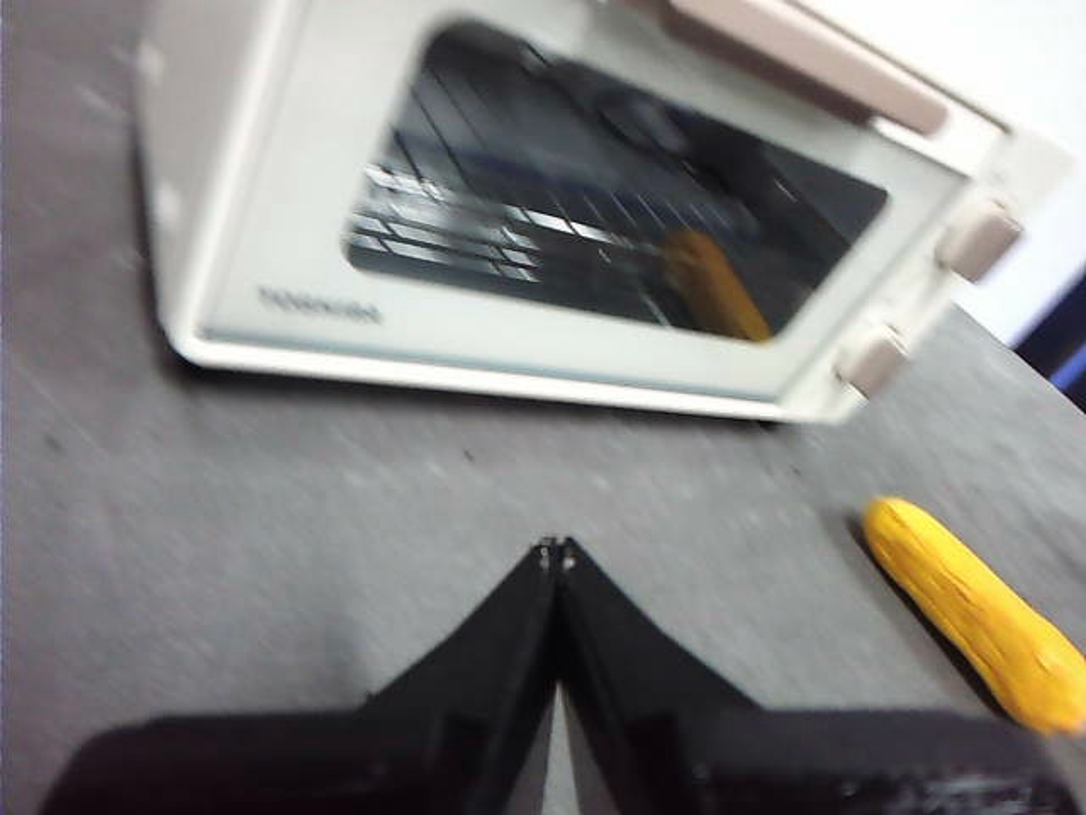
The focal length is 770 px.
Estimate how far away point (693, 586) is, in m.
0.32
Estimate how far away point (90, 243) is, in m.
0.31
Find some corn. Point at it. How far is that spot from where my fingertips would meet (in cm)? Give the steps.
Where the fingertips would meet: pixel (562, 593), depth ≈ 12.3 cm
Corn: pixel (976, 612), depth ≈ 36.3 cm
Ahead = object depth - fingertip depth = 36.3 - 12.3 = 24.0 cm
Right of the fingertips ≈ 19.6 cm
Down from the fingertips ≈ 6.6 cm
Straight-line distance = sqrt(ahead^2 + right^2 + down^2) = sqrt(24.0^2 + 19.6^2 + 6.6^2) = 31.7 cm
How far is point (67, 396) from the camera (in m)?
0.25
